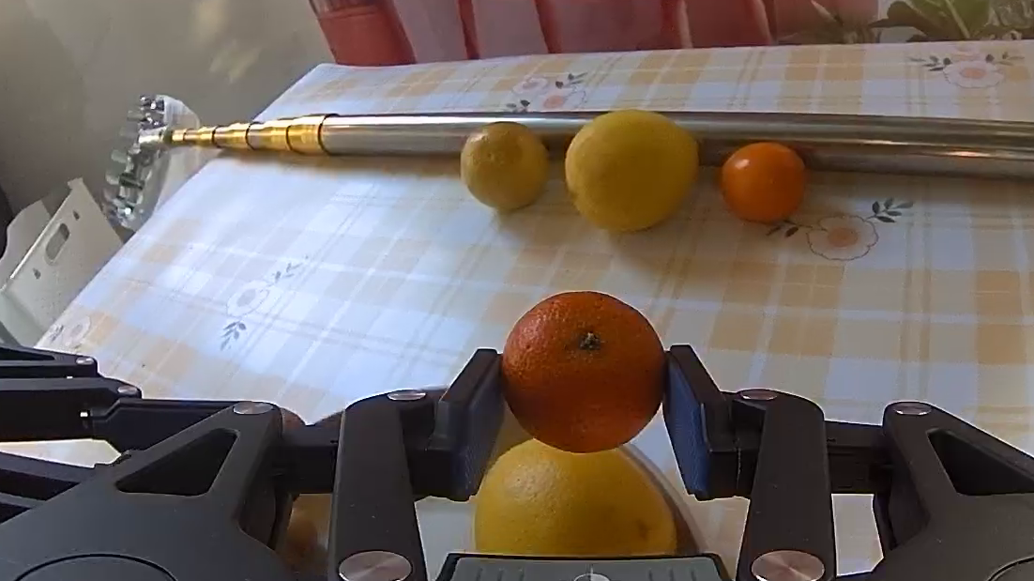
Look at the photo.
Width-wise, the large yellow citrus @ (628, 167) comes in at 60mm.
